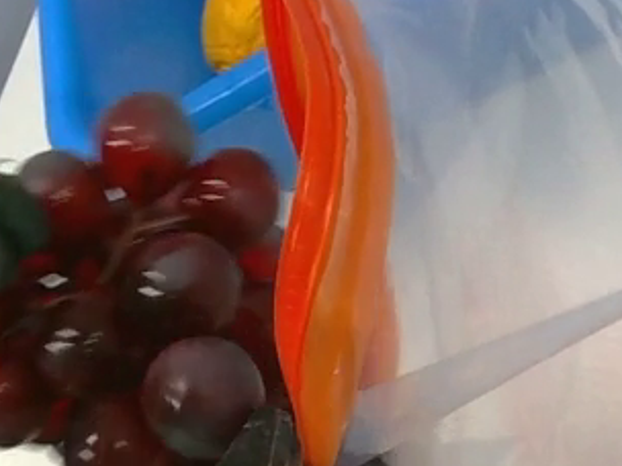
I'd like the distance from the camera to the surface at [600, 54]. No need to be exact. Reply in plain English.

Roughly 33 centimetres from the viewpoint.

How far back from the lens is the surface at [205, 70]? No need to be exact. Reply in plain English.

It's roughly 48 centimetres from the lens.

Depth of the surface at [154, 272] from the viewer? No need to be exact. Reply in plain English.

16 centimetres, roughly.

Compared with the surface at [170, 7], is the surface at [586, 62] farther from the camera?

nope

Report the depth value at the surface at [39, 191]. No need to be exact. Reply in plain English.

It's roughly 16 centimetres from the lens.

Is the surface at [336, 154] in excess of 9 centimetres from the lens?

yep

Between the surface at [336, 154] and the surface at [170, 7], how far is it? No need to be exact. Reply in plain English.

Roughly 38 centimetres in a straight line.

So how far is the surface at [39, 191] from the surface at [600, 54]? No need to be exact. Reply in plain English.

Roughly 23 centimetres in a straight line.

